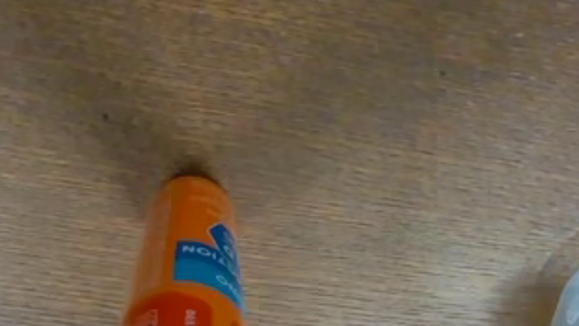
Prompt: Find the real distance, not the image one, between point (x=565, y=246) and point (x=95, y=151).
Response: approx 0.157 meters

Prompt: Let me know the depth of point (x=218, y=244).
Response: Somewhere near 0.148 meters.

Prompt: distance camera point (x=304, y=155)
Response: Around 0.193 meters.

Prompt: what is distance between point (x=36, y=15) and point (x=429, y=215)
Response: approx 0.136 meters

